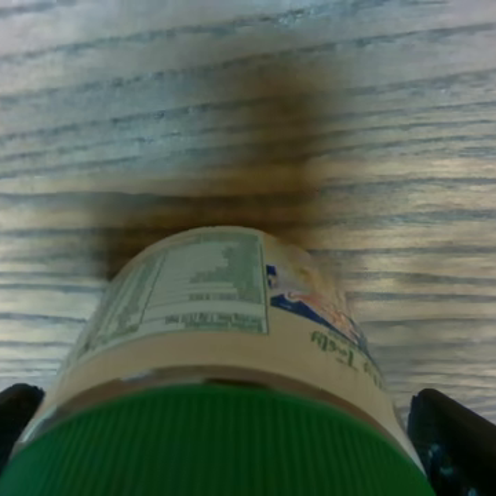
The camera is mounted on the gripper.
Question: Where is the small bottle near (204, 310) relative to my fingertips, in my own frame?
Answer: Left: 0.1 inches, up: 1.2 inches, back: 0.4 inches.

